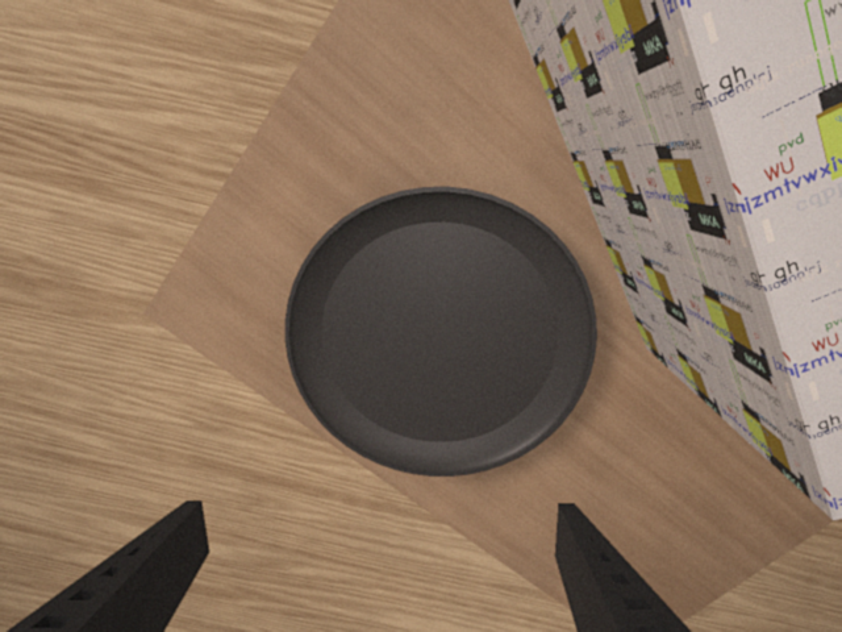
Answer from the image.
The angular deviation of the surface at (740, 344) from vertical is 0 degrees.
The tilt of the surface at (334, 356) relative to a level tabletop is 0 degrees.
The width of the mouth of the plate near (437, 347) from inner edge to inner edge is 7 inches.
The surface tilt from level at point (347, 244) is 24 degrees.
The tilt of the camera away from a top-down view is 19 degrees.
